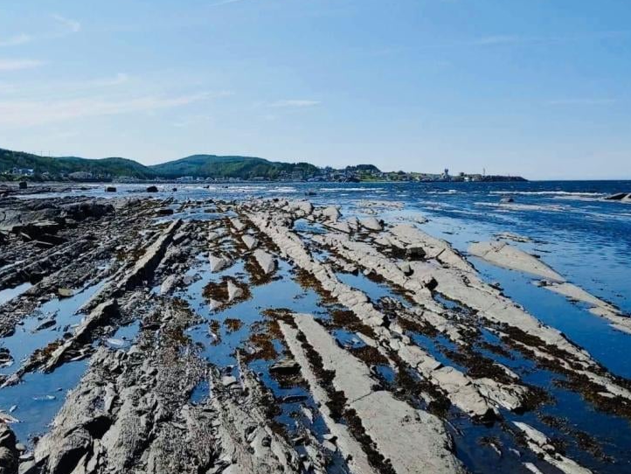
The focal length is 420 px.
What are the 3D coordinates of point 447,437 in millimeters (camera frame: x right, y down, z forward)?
(3326, 5060, 10737)

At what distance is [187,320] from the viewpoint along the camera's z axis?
18993 millimetres

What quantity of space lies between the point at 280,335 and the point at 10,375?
30.7 ft

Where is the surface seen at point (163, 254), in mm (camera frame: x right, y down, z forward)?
(-11940, 1360, 32483)

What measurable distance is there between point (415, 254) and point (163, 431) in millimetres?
26549

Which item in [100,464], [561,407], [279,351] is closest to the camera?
[100,464]

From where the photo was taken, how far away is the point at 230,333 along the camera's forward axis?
1767cm

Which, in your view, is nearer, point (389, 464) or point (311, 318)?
point (389, 464)

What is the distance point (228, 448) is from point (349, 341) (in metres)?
7.77

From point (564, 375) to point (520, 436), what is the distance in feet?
15.6

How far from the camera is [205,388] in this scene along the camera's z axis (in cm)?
1302

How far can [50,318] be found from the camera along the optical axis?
18695 millimetres

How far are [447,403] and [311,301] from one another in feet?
35.2

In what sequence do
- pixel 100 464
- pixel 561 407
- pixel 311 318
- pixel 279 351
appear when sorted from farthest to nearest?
pixel 311 318, pixel 279 351, pixel 561 407, pixel 100 464

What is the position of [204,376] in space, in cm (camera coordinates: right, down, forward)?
(-369, 460, 1378)

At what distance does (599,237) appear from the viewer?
4574 centimetres

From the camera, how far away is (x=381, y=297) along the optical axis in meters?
23.1

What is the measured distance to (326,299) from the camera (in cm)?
2263

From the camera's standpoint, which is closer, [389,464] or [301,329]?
[389,464]

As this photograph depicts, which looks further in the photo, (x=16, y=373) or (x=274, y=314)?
(x=274, y=314)

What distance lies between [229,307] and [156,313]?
3.49 meters

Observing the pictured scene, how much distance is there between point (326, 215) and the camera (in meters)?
61.9

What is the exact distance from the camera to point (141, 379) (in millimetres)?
13282
